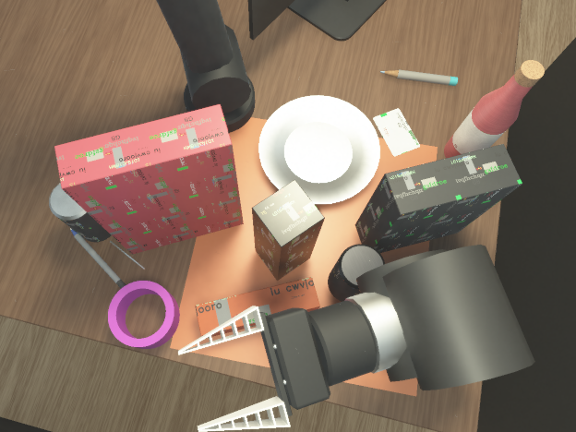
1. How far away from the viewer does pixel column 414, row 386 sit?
27.8 inches.
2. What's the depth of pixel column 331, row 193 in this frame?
31.3 inches.
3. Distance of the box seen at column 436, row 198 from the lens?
23.2 inches.
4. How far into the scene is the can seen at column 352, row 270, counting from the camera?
25.1 inches.
